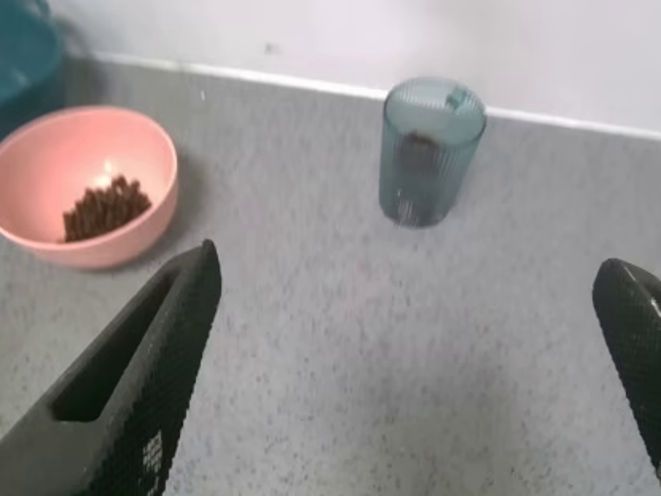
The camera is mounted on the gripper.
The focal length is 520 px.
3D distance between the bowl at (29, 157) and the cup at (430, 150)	33 cm
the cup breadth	7 cm
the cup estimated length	13 cm
